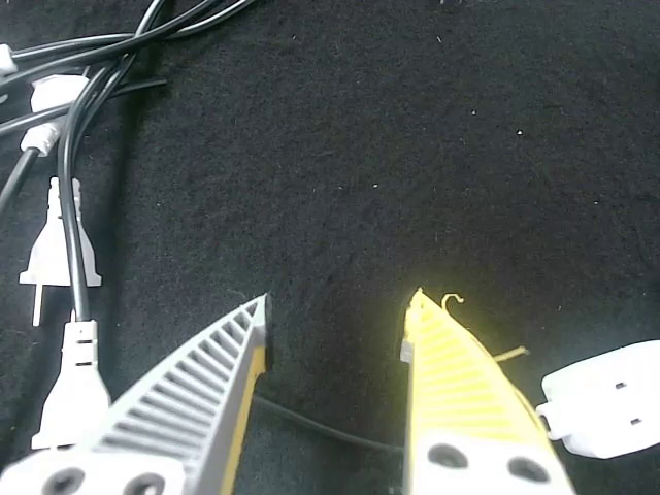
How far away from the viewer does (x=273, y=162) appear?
0.199 meters

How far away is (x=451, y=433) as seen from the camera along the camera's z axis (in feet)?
0.270

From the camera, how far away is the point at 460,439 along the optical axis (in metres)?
0.080

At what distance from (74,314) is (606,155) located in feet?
0.749

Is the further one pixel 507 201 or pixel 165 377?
pixel 507 201

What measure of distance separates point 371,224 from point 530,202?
7.0cm

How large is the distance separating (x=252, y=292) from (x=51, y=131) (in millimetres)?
99

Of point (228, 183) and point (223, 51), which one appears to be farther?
point (223, 51)

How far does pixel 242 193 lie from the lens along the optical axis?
0.628ft

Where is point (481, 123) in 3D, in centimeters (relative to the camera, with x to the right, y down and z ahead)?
(7.5, -5.4, 21.5)

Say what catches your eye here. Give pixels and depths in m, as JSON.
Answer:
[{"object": "empty socket", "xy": [608, 397], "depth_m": 0.155}]

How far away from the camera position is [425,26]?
236 mm

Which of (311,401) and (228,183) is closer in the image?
(311,401)

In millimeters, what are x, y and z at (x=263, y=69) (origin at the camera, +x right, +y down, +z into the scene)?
(-25, -79, 218)

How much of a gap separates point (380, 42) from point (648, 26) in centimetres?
15.0

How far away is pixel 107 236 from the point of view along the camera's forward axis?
18.0cm

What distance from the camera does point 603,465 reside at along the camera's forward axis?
0.532 feet

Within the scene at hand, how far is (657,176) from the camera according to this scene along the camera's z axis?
21.1 centimetres
